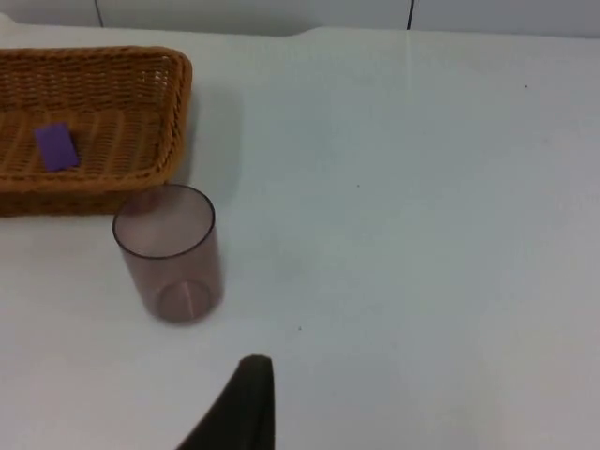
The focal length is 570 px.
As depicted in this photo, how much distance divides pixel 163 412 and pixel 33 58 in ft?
1.303

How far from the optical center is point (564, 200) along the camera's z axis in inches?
21.16

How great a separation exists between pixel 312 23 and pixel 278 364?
497 mm

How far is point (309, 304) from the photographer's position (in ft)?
1.498

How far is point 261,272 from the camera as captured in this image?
47.8cm

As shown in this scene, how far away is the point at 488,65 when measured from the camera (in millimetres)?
692

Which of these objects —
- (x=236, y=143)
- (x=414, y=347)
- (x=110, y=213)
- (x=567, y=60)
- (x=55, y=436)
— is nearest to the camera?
(x=55, y=436)

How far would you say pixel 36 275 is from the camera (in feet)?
1.556

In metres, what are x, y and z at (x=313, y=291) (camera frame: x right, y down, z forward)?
(0.012, 0.041, 0.465)

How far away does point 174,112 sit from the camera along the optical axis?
0.533 m

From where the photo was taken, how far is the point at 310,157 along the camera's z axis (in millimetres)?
576

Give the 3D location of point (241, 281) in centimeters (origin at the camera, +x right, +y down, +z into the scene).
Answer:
(-4.8, 3.3, 47.1)

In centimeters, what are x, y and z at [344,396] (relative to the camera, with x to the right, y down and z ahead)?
(3.2, 10.9, 40.5)

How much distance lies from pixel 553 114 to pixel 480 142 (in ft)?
0.333

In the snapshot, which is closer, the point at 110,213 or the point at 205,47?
the point at 110,213

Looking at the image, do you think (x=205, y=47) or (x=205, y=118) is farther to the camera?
(x=205, y=47)

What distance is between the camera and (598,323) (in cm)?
44.6

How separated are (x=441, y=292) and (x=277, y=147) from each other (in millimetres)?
230

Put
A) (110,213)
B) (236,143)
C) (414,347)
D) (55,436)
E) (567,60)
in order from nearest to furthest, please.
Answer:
(55,436) < (414,347) < (110,213) < (236,143) < (567,60)

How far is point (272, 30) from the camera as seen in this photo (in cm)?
75.9

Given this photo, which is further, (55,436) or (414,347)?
(414,347)

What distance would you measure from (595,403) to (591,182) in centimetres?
24.0

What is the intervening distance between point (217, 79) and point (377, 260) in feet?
1.043
